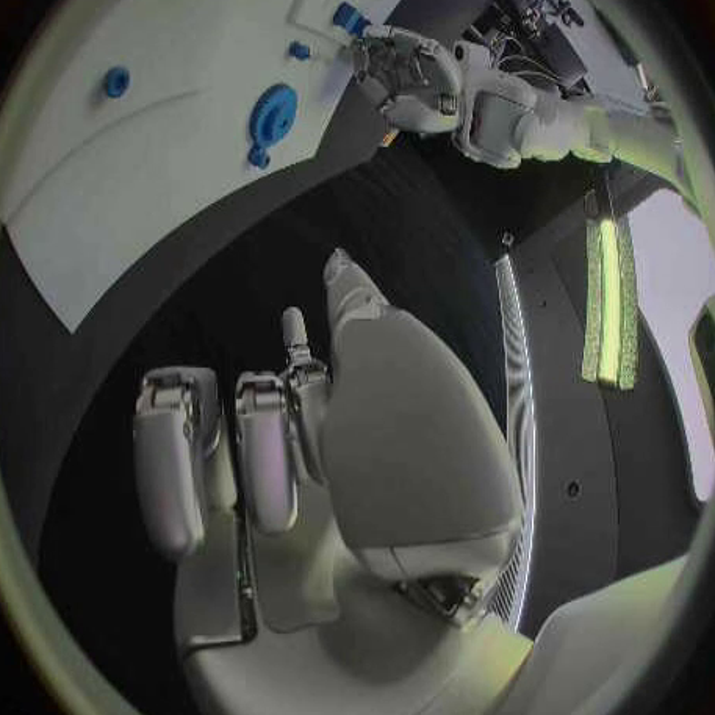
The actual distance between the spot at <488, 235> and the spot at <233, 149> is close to 112 in.
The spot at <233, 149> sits 6 in from the camera.
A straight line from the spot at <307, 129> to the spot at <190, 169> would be 7 in long.
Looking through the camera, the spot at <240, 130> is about 6 in away.
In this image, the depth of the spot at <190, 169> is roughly 5 in.
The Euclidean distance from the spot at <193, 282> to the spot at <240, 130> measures 7 in.
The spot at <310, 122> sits 9 in from the camera.
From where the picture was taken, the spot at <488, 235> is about 85 in away.
